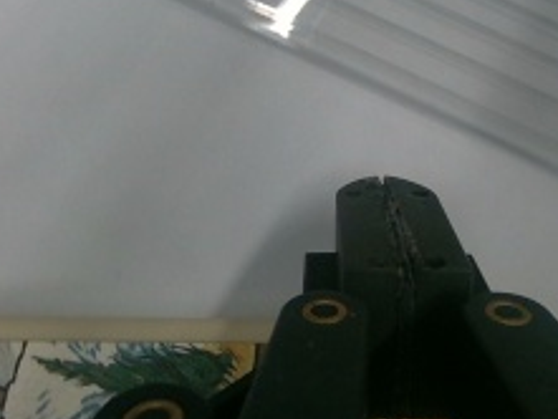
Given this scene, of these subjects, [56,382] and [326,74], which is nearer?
[56,382]

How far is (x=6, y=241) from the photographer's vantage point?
0.380ft

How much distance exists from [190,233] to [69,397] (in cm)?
3.7

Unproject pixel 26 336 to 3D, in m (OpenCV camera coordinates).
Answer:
(-0.048, 0.024, 0.110)

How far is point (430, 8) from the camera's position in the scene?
0.422 ft

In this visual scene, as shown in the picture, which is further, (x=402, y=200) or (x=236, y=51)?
(x=236, y=51)

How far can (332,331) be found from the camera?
0.065 m

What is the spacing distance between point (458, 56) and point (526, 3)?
2.4 centimetres

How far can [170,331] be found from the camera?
10.1cm

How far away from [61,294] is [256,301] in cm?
3.8

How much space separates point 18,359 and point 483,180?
100mm

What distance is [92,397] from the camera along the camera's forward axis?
0.091 metres

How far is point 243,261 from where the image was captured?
11.3 centimetres

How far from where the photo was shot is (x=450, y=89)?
123 millimetres

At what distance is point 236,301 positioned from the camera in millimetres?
111

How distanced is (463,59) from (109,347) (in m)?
0.098

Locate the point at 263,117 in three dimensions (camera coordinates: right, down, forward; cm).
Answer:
(-0.3, -2.1, 12.2)

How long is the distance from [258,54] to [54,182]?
0.171ft

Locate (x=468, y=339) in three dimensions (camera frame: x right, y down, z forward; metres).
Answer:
(0.024, 0.016, 0.067)

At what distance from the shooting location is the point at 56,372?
0.105 meters
